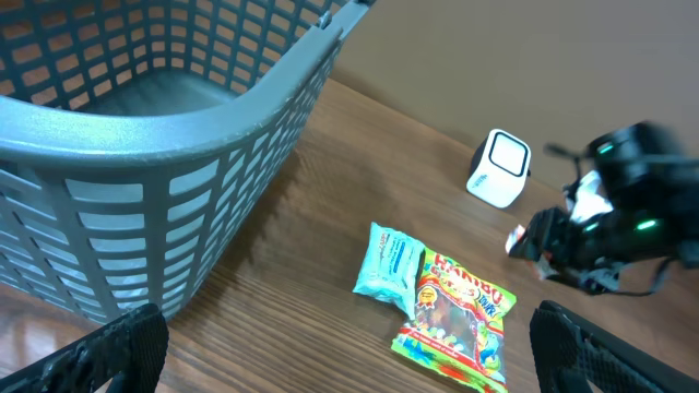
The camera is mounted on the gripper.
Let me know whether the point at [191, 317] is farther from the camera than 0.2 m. yes
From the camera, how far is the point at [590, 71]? 0.625 m
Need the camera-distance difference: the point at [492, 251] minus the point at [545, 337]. 0.481 m
